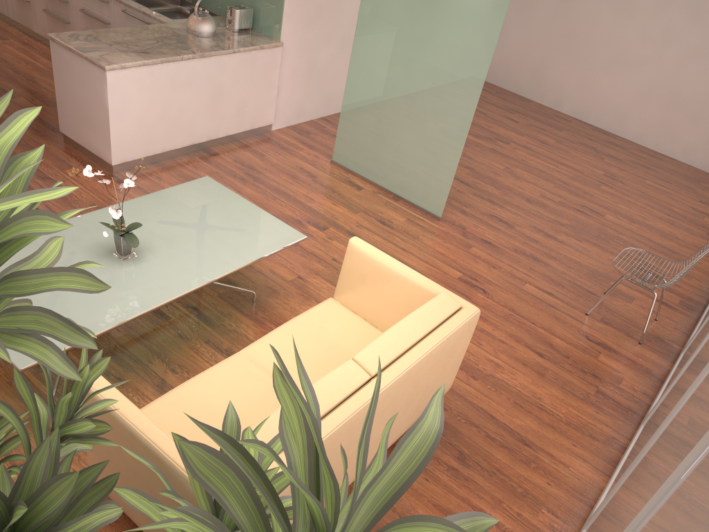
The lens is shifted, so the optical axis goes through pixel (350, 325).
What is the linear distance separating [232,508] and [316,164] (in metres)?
5.32

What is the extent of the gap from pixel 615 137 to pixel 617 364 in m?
5.25

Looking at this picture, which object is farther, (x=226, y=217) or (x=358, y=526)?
(x=226, y=217)

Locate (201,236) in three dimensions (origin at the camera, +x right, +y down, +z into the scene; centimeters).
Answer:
(-89, -53, 366)

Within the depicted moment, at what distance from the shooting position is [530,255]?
541 centimetres

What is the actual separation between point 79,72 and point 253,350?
122 inches

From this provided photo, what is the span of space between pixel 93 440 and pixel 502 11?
4248mm

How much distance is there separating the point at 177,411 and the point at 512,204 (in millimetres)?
4454

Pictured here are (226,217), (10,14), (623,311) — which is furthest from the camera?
(10,14)

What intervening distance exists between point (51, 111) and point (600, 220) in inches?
217

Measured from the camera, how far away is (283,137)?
635 centimetres

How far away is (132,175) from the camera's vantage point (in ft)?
10.2

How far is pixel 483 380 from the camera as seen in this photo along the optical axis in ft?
13.1

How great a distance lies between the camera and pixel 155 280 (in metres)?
3.25

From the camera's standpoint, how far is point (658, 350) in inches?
183

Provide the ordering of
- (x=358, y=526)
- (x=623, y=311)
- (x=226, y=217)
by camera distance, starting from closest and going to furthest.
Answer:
1. (x=358, y=526)
2. (x=226, y=217)
3. (x=623, y=311)

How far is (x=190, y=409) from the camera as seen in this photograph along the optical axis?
2.80 metres

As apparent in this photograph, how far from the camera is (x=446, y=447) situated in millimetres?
3491

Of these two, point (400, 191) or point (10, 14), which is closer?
point (400, 191)

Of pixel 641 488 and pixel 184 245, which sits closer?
pixel 641 488

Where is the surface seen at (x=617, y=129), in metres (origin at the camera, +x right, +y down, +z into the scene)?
(3.73, -2.73, 8.52)

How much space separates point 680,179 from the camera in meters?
7.64

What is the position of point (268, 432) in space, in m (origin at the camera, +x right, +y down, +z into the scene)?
(-0.30, 0.40, 2.26)
